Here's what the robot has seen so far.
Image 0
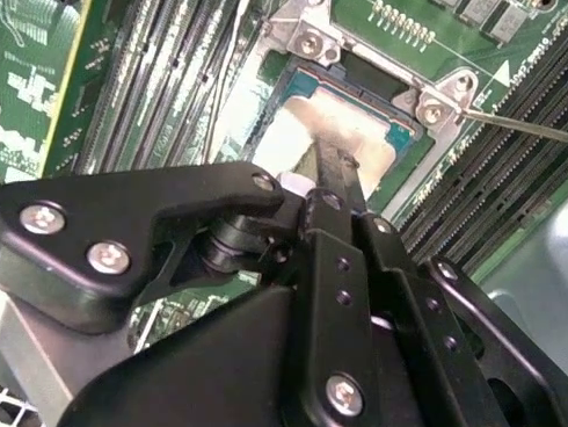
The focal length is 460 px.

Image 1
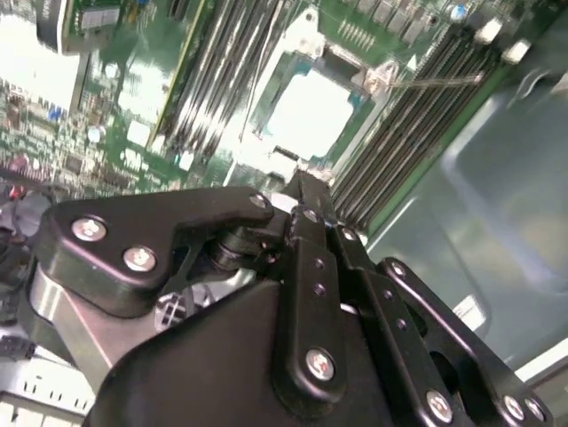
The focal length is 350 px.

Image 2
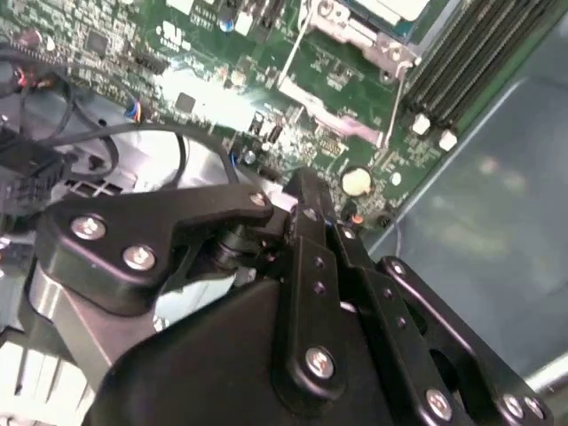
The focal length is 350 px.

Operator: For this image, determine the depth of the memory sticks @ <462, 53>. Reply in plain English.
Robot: Maybe 199 millimeters.
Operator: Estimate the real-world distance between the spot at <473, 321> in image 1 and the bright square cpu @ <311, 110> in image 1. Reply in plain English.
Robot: About 146 millimeters, straight-line.
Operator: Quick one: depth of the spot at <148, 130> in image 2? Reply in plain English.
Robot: Around 224 millimeters.
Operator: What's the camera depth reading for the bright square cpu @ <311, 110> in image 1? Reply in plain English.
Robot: 219 millimeters from the camera.
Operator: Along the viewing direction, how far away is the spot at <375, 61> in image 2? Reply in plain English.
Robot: Roughly 202 millimeters from the viewpoint.
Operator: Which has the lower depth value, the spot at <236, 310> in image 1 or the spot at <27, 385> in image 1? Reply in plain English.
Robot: The spot at <236, 310> in image 1, by the look of it.
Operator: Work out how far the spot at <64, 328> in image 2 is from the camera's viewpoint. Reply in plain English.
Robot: Depth: 68 millimeters.
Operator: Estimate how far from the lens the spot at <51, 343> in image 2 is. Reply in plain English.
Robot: The camera is 76 millimeters from the spot at <51, 343> in image 2.
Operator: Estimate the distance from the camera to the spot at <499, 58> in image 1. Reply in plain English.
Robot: It's roughly 198 millimeters from the lens.
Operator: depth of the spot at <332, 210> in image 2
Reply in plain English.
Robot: Roughly 145 millimeters from the viewpoint.
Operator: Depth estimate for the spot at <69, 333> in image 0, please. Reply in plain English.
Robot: Roughly 67 millimeters from the viewpoint.
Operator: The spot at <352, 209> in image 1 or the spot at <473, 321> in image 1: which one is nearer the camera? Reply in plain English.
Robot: The closer one is the spot at <473, 321> in image 1.
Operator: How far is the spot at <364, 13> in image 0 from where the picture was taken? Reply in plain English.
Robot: I'd estimate 139 millimeters.
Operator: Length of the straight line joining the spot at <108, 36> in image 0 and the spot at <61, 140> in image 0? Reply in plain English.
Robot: Just about 34 millimeters.
